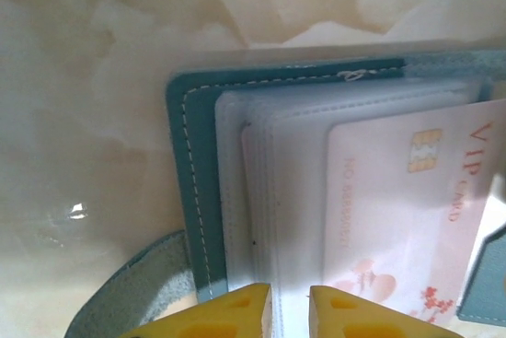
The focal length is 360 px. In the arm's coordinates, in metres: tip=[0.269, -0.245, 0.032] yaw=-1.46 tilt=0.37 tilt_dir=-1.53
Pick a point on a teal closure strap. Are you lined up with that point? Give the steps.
Teal closure strap: pixel (156, 277)
Where the gripper would land: (286, 291)
Gap right in the image ≈ -0.032 m
Gap up in the image ≈ 0.006 m
Image right, in the arm's axes = (cos(yaw), sin(yaw)) = (cos(-1.46), sin(-1.46)) = (0.111, -0.994)
Image up, in the arm's axes = (-sin(yaw), cos(yaw)) = (0.994, 0.111)
Move = gap right * image right + gap up * image up = -0.032 * (0.111, -0.994) + 0.006 * (0.994, 0.111) = (0.002, 0.032) m
New position = tip + move = (0.269, -0.245) + (0.002, 0.032) = (0.271, -0.213) m
Length of the move = sqrt(0.002^2 + 0.032^2) = 0.032 m
Lined up (within 0.02 m)? 0.032 >= 0.02, so no
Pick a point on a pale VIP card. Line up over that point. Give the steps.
Pale VIP card: pixel (409, 176)
Where the gripper would land: (286, 291)
Gap right in the image ≈ 0.033 m
Gap up in the image ≈ 0.029 m
Image right, in the arm's axes = (cos(yaw), sin(yaw)) = (cos(-1.46), sin(-1.46)) = (0.111, -0.994)
Image up, in the arm's axes = (-sin(yaw), cos(yaw)) = (0.994, 0.111)
Move = gap right * image right + gap up * image up = 0.033 * (0.111, -0.994) + 0.029 * (0.994, 0.111) = (0.032, -0.030) m
New position = tip + move = (0.269, -0.245) + (0.032, -0.030) = (0.301, -0.275) m
Length of the move = sqrt(0.032^2 + (-0.030)^2) = 0.044 m
Lined up to begin with (within 0.02 m)? 0.044 >= 0.02, so no
